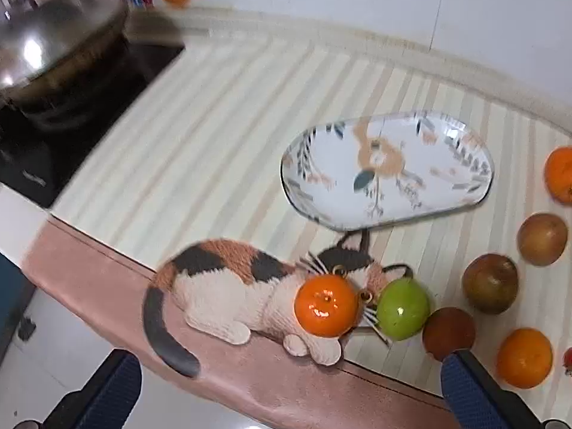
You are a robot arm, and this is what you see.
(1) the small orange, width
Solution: 6.6 cm
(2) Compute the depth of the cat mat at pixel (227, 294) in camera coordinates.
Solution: 40.0 cm
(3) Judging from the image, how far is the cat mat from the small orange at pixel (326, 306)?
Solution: 11.9 cm
